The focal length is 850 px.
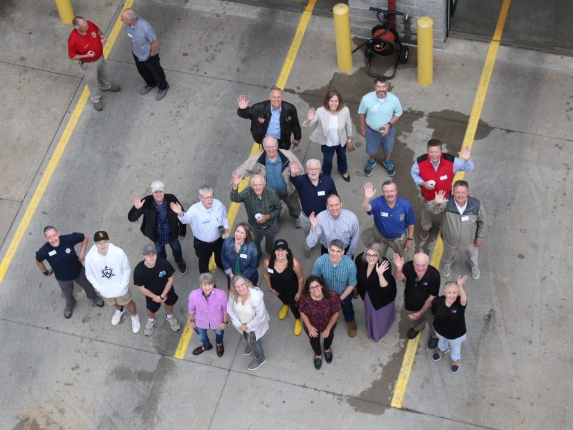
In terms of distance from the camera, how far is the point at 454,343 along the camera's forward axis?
9.49m

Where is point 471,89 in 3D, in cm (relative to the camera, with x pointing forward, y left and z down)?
(1249, -275, -186)

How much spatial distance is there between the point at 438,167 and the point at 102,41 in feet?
18.9

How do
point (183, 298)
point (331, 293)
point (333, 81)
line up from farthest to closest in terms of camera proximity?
point (333, 81) > point (183, 298) > point (331, 293)

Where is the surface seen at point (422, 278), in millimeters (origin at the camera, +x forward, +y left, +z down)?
(9177, -1481, 687)

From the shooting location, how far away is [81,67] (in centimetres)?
1271

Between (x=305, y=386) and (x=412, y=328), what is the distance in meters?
1.47

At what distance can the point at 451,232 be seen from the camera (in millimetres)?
9807

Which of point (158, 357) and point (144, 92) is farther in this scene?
point (144, 92)

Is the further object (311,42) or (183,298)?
(311,42)

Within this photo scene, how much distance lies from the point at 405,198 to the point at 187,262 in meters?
3.08

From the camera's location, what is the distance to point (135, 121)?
1275 cm

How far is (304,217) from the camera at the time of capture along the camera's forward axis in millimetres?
10412

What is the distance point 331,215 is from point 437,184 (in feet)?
4.67

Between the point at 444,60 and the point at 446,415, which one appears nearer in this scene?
the point at 446,415

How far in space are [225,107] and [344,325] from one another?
4085 millimetres

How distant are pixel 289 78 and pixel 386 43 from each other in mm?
1571

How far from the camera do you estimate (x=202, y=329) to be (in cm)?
992

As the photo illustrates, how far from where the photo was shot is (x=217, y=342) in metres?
10.2

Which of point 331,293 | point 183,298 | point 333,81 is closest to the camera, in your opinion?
point 331,293

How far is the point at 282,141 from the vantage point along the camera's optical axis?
11.1m

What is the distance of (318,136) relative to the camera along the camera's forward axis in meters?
11.1

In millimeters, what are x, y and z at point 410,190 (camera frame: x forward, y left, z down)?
(11531, -1704, -331)
